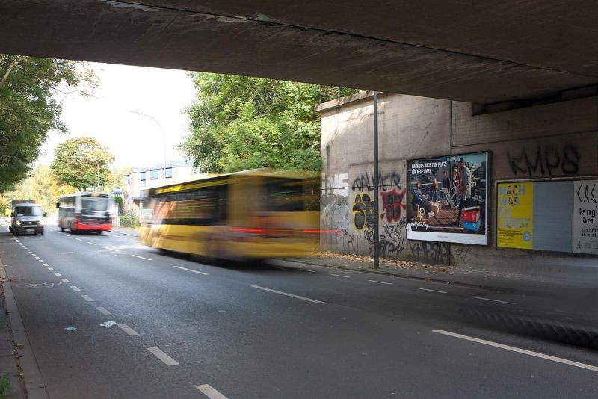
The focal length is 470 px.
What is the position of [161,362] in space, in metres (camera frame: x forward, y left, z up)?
(5.59, 1.65, -1.95)

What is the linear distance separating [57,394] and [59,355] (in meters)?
1.43

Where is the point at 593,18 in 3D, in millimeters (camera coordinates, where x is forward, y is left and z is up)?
(7516, -4717, 2907)

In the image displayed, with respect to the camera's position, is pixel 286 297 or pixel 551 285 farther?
pixel 286 297

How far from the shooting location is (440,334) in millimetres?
6812

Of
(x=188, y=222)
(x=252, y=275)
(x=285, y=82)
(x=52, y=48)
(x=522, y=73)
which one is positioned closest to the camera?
(x=52, y=48)

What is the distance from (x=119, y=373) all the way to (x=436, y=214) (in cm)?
1219

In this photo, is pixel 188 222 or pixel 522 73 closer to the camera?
pixel 522 73

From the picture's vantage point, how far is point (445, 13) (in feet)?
24.0

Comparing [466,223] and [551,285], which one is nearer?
[551,285]

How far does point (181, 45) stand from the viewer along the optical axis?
29.0 ft

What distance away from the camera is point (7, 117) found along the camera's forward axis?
22.0 m

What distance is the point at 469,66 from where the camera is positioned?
10.3m

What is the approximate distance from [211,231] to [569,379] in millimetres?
12008

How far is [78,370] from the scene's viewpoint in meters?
5.32

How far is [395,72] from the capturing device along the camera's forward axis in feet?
35.6

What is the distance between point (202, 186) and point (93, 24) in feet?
28.3

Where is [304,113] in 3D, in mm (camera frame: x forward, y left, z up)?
(24562, -294, 4525)

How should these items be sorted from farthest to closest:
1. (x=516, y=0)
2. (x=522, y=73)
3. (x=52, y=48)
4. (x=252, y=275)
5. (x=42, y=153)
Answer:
(x=42, y=153), (x=252, y=275), (x=522, y=73), (x=52, y=48), (x=516, y=0)

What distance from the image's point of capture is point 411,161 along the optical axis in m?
16.3

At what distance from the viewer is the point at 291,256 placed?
14367 mm

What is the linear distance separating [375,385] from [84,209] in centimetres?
3306

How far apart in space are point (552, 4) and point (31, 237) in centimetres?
3512
